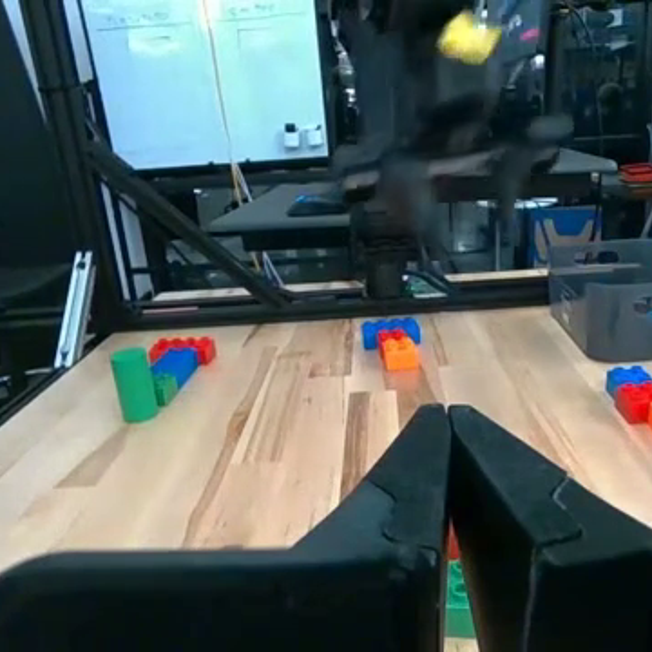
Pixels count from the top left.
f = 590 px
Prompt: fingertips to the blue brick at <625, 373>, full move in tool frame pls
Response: 189mm right, 163mm down, 375mm forward

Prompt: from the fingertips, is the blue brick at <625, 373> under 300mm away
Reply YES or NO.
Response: NO

